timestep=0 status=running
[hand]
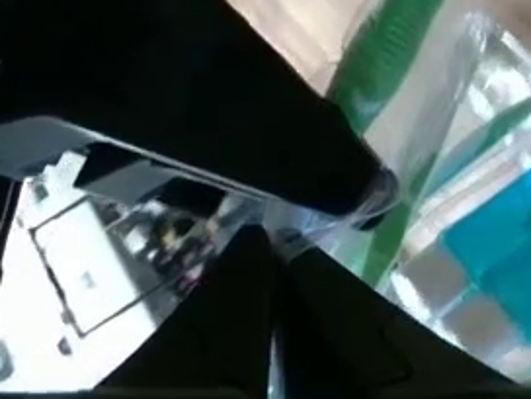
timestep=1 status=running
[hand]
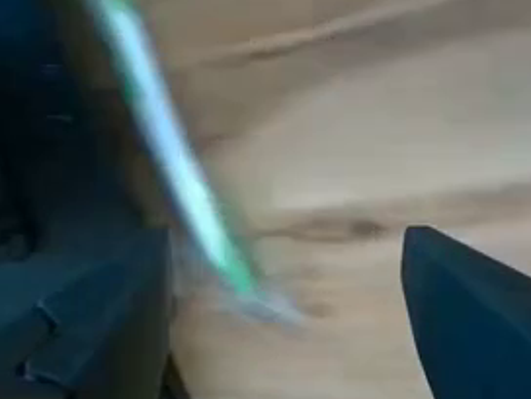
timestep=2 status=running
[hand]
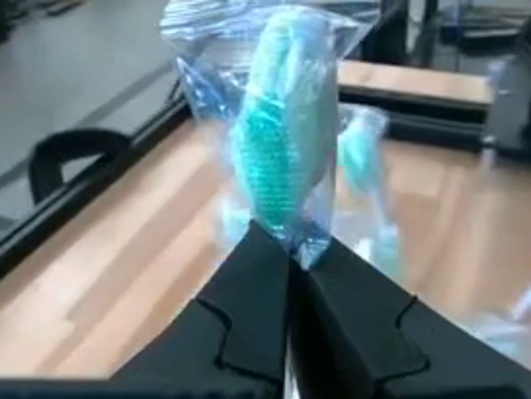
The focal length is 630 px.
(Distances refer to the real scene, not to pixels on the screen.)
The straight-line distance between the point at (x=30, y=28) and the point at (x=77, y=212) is 3624 mm.
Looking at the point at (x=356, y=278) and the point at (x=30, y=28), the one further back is the point at (x=30, y=28).
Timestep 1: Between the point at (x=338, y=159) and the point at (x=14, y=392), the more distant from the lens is the point at (x=338, y=159).
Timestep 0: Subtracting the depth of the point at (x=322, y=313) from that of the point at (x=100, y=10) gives 36 mm.
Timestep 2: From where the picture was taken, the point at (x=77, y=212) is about 557 mm away.
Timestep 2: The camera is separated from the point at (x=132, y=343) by 432 mm.
